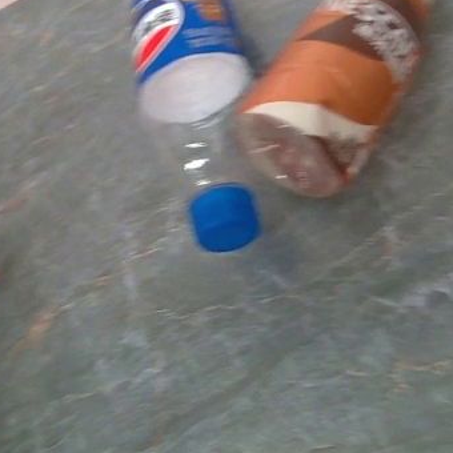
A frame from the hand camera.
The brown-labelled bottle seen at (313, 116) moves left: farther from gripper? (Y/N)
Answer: N.
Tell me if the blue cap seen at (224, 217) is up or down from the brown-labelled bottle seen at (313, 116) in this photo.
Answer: Down.
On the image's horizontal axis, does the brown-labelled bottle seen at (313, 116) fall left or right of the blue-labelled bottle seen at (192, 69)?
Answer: Right.
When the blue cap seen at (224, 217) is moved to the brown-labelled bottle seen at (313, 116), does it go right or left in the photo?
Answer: Right.
